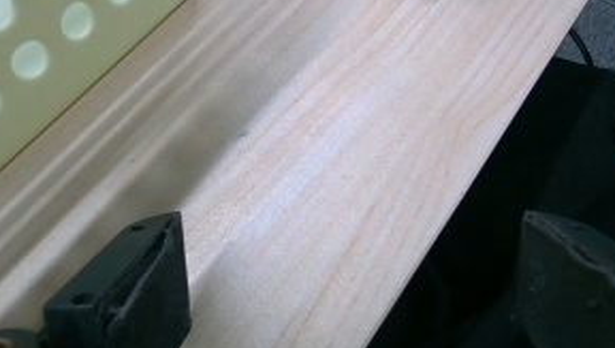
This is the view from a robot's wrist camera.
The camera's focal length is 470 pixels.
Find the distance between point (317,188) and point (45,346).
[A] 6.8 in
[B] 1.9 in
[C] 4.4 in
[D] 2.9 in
D
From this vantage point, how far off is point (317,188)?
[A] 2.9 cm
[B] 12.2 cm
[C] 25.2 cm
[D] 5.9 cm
B
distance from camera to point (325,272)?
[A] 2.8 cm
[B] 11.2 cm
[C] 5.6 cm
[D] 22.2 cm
B
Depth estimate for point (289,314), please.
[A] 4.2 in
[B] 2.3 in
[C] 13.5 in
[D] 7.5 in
A
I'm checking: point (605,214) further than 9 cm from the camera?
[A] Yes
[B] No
A
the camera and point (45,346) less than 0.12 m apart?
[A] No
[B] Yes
B
